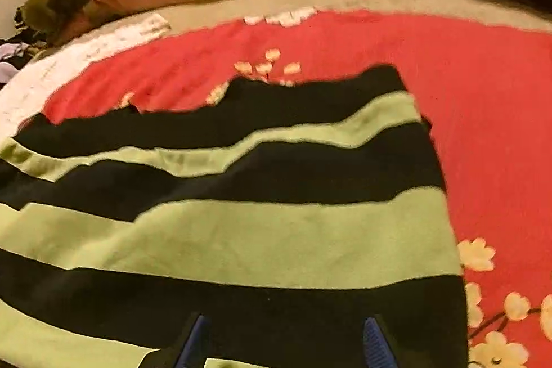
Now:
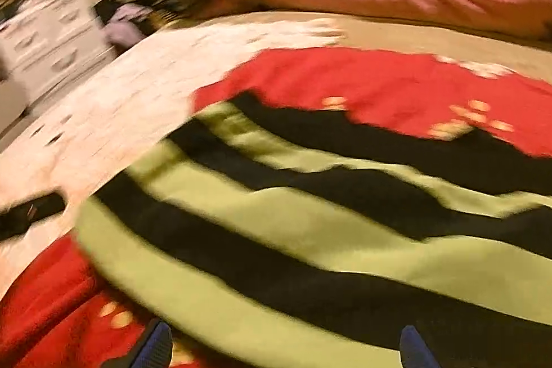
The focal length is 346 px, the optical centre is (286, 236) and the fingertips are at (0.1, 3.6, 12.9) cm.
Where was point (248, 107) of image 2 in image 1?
[33, 132]
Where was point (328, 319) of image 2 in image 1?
[56, 317]
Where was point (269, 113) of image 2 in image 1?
[52, 132]
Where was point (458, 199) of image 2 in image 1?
[188, 163]
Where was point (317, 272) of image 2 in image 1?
[56, 273]
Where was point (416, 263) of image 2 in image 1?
[120, 245]
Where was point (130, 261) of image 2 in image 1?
out of view
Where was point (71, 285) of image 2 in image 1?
out of view
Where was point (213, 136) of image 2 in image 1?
[11, 167]
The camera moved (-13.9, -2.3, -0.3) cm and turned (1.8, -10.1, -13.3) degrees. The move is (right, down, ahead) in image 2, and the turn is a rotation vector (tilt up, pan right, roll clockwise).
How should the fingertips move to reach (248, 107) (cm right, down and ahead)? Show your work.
In image 1: (33, 132)
Lens distortion: too large to triangulate
Depth ≈ 31.3 cm
Right of the camera ≈ -3.6 cm
Down from the camera ≈ -12.3 cm
From the fingertips = (right, down, depth) − fingertips = (-3.6, -12.3, 31.3) − (0.1, 3.6, 12.9) = (-3.7, -15.9, 18.4) cm
Between the fingers? no
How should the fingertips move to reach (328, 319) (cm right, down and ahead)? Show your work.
In image 1: (56, 317)
Lens distortion: too large to triangulate
Depth ≈ 19.6 cm
Right of the camera ≈ 2.5 cm
Down from the camera ≈ 4.9 cm
From the fingertips = (right, down, depth) − fingertips = (2.5, 4.9, 19.6) − (0.1, 3.6, 12.9) = (2.4, 1.3, 6.7) cm
Between the fingers? no
